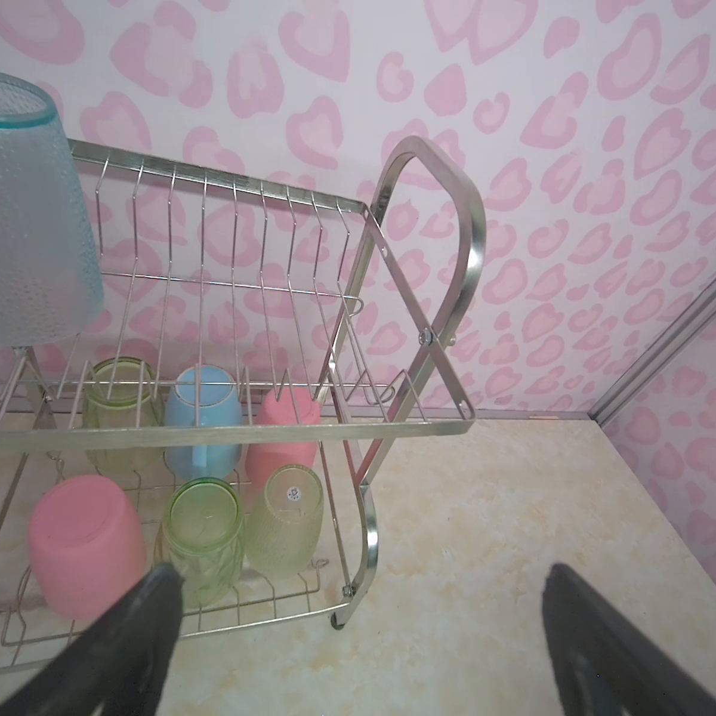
Q1. If I drag the pink cup at column 84, row 533 straight away from the light-blue mug at column 196, row 460, which way does it move in the image, right or left? Answer in JSON.
A1. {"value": "left"}

Q2. If the light-blue mug at column 196, row 460 slid a bit rightward in the camera's view, would the room between it and the gripper become larger or smaller? Answer in JSON.
A2. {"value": "smaller"}

Q3. If the chrome dish rack at column 21, row 436 were slid straight up to the top edge of the photo, would it still be in the left half? Answer in JSON.
A3. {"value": "yes"}

Q4. Which half of a mirrored copy of this photo contains the pink cup at column 84, row 533, left or right? Answer in JSON.
A4. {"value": "right"}

